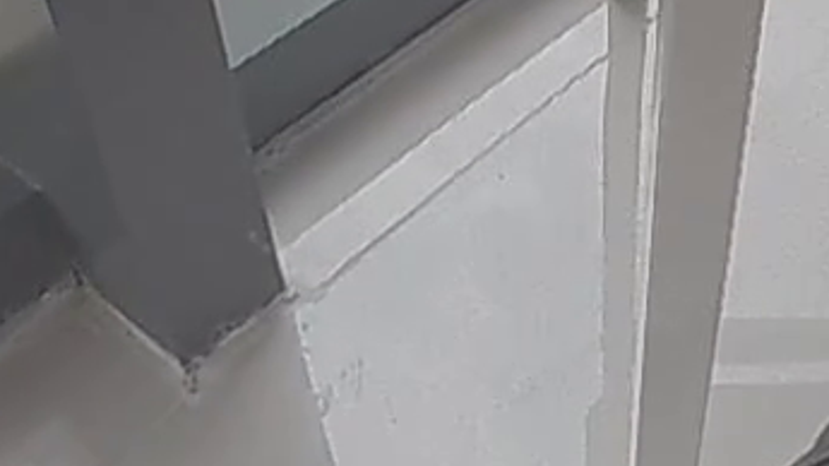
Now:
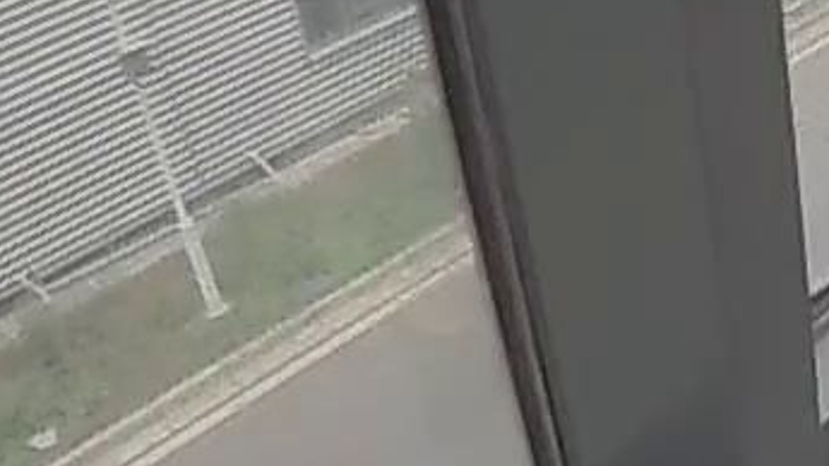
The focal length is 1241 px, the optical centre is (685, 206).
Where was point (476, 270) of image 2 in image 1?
out of view
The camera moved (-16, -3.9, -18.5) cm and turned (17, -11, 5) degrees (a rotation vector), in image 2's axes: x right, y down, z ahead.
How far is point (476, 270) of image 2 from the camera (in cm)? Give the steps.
In image 1: out of view, so can't triangulate
Depth ≈ 70.5 cm
